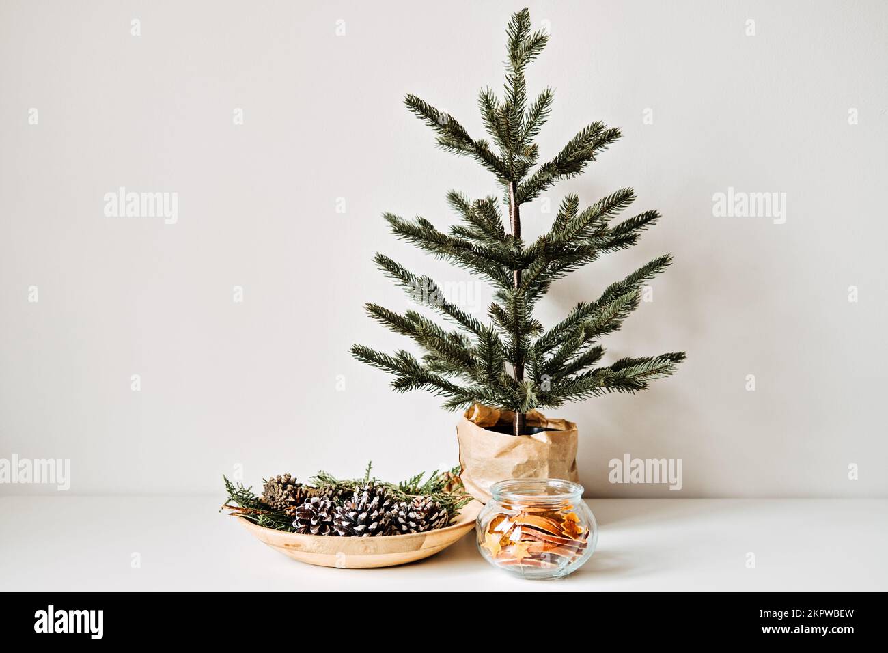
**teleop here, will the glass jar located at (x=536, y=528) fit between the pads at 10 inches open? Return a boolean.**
true

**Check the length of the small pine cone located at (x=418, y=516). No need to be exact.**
approximately 2 inches

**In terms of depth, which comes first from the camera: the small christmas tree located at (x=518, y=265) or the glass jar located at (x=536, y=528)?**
the glass jar

